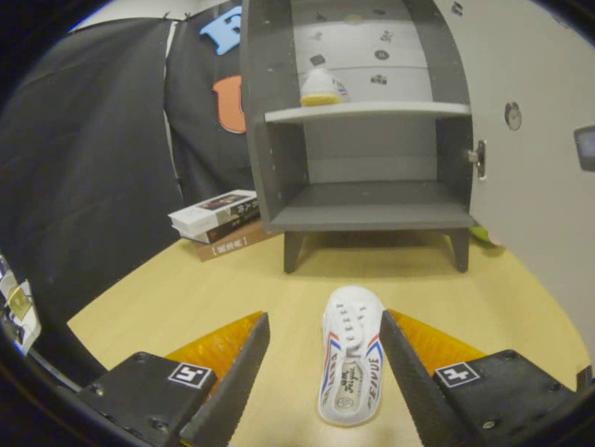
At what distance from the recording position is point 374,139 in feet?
1.702

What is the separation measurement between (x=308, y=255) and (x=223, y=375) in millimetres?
422

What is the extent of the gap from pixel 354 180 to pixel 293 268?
0.983 ft

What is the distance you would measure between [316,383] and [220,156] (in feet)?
2.979

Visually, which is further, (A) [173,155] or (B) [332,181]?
(A) [173,155]

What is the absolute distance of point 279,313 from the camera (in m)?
0.334

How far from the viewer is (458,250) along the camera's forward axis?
330 mm

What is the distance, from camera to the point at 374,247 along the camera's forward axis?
473 mm

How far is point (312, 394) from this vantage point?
18.9 cm

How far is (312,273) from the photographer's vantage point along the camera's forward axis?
0.426 metres

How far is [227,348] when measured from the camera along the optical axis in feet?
0.327

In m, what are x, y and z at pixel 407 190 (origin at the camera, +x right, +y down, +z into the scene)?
(0.219, -0.078, 0.441)

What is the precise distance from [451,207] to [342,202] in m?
0.191

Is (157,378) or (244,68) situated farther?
(244,68)

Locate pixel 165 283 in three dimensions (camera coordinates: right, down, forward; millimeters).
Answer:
(-305, 152, 469)

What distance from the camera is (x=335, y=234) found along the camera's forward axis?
569mm

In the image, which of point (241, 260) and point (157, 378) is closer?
point (157, 378)
